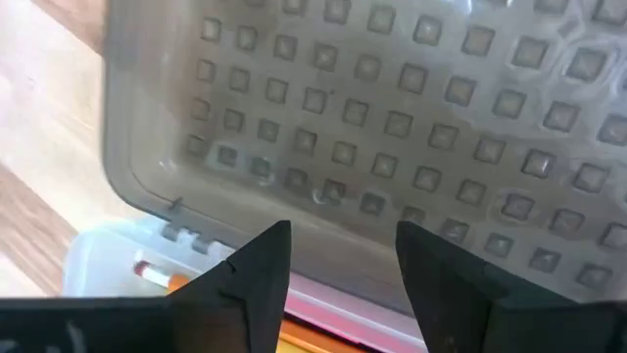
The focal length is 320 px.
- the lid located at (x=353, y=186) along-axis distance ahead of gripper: 0.030 m
